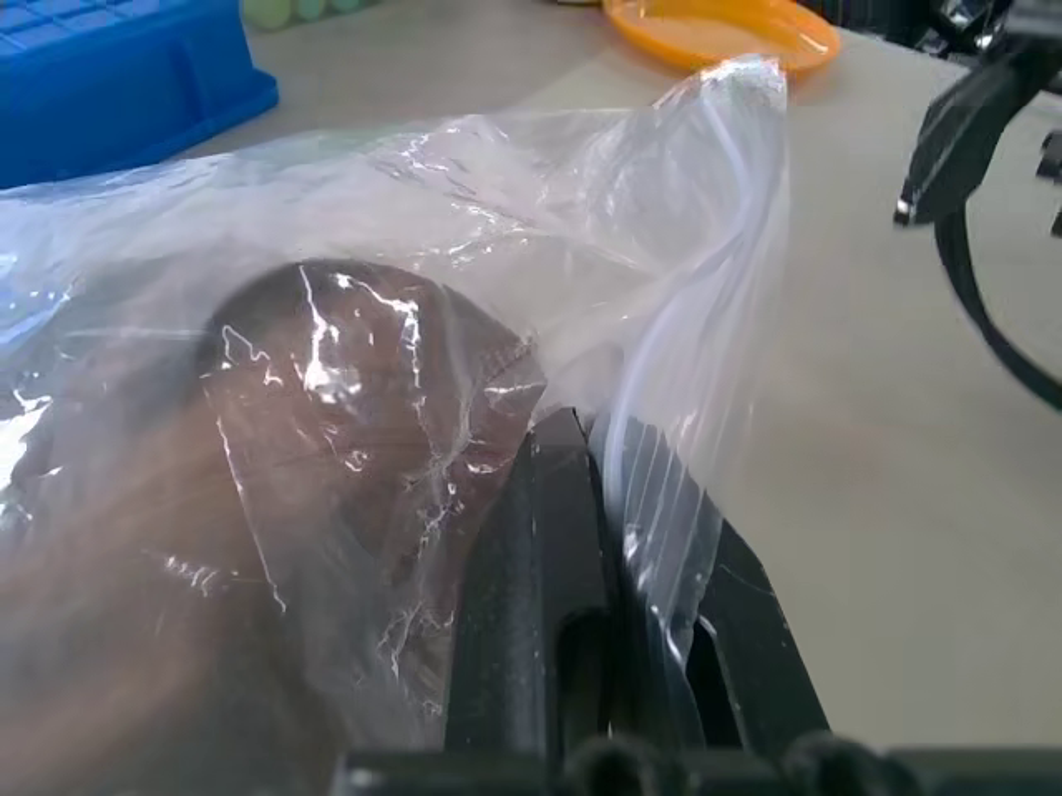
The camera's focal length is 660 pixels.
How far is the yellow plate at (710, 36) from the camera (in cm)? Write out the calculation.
Physical size ≈ 16.5 cm
Edges: (626, 36), (838, 36)
Size in pixels = 838 - 626 = 212 px
Depth = focal length · physical size / size in pixels = 660 · 16.5 / 212 = 51.4 cm
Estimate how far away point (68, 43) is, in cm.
28.3
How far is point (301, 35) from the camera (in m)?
0.457
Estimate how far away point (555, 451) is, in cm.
7.6
